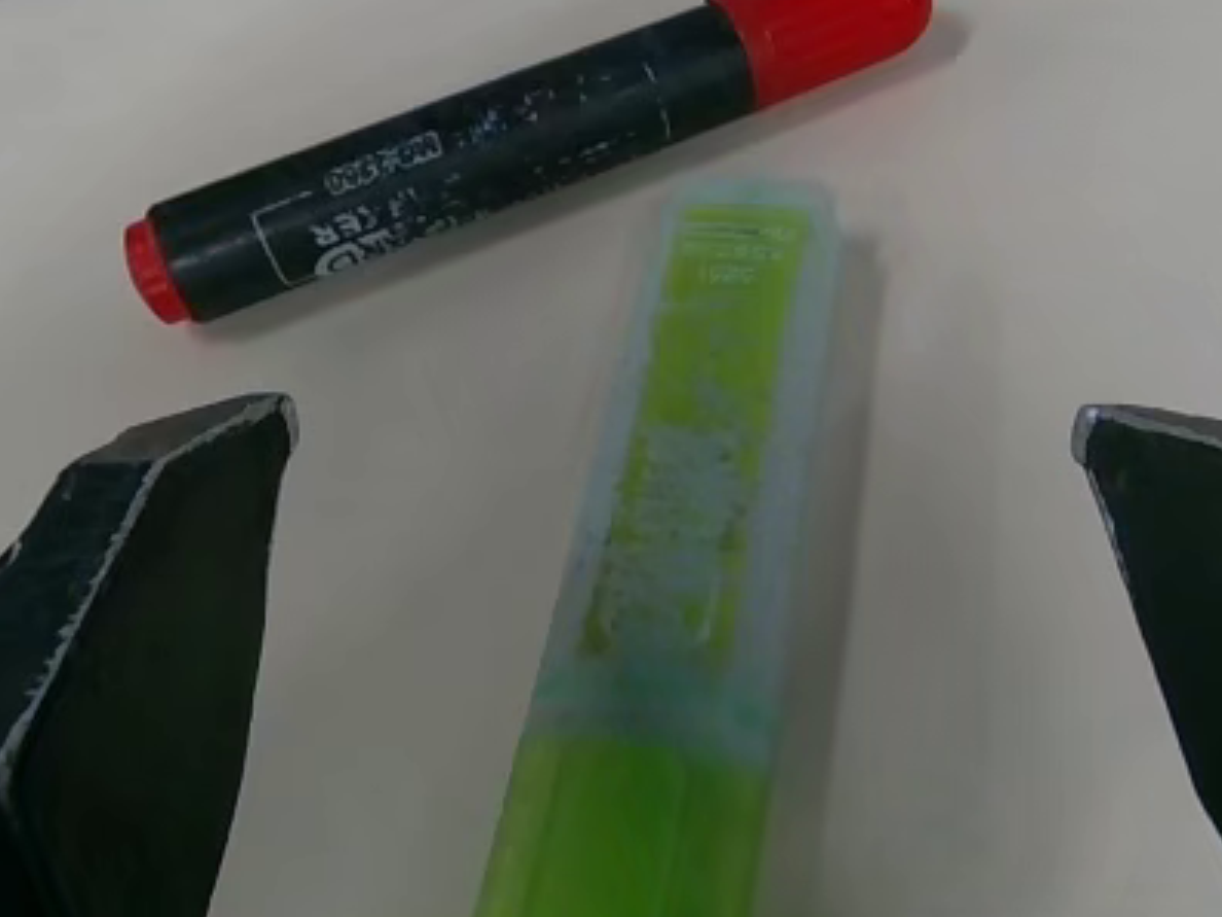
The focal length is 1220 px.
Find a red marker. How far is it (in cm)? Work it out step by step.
Position in the image: (251, 239)
Edge pixels: (508, 75), (553, 190)
Size in pixels = √((553 − 508)² + (190 − 75)²) = 123 px
Physical size ≈ 1.9 cm
Depth = focal length × physical size / size in pixels = 1220 × 1.9 / 123 = 18.8 cm
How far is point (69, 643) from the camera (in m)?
0.06
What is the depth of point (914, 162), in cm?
18.2
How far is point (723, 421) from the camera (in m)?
0.14
